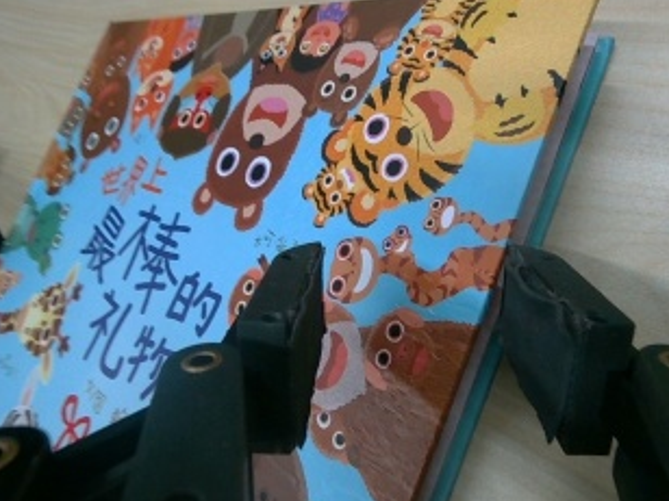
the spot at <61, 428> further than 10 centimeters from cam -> yes
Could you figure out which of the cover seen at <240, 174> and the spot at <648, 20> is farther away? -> The cover seen at <240, 174> is further.
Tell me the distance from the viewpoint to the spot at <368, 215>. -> About 13.8 centimeters from the camera.
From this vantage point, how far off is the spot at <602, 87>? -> 12.2 centimeters, roughly.
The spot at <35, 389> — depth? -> The spot at <35, 389> sits about 22.2 centimeters away.
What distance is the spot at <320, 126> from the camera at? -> Somewhere near 16.6 centimeters.
